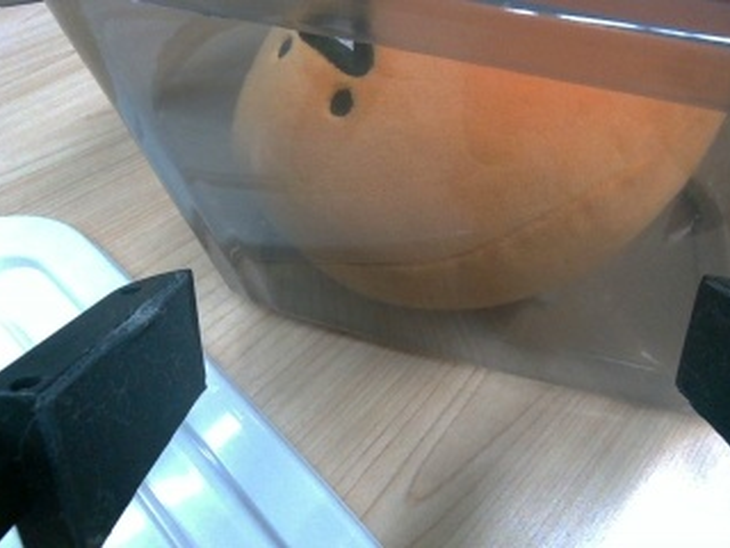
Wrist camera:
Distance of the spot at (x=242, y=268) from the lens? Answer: 0.153 m
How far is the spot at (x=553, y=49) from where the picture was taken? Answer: 0.063 m
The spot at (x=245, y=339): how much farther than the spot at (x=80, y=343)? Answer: 0.112 m
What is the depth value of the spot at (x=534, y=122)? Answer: 0.073 m
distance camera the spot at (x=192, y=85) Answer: 0.089 m
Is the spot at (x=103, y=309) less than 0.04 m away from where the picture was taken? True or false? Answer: false
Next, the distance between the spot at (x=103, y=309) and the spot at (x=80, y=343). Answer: 0.011 m
